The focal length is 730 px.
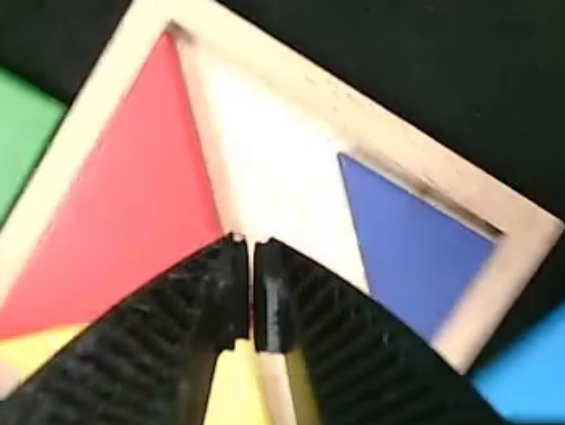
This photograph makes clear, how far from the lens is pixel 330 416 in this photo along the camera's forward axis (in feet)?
0.306

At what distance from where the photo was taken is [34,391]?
0.311 feet

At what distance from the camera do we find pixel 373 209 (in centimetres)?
19.5

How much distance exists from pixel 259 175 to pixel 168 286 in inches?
3.34

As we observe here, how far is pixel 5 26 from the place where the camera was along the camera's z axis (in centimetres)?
19.5

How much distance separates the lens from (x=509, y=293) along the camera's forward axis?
7.67 inches

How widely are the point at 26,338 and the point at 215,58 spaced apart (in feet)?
0.304

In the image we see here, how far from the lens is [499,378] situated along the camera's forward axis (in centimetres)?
19.7

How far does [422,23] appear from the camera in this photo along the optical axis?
188 millimetres

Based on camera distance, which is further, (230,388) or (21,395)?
(230,388)

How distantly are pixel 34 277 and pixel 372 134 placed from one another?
0.099 meters

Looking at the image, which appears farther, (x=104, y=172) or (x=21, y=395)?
(x=104, y=172)

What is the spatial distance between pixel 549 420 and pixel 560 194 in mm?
63

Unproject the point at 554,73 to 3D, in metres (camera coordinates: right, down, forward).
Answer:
(0.071, -0.036, 0.188)

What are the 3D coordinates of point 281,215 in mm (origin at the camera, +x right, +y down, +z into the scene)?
(0, 1, 200)

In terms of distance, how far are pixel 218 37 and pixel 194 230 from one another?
51 mm

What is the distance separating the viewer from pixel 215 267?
4.87 inches

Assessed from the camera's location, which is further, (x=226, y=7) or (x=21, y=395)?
(x=226, y=7)

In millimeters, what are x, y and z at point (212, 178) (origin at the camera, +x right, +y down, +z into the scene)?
(-19, -9, 200)

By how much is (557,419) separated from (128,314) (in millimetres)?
141

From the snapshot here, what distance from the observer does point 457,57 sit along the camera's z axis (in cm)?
18.9
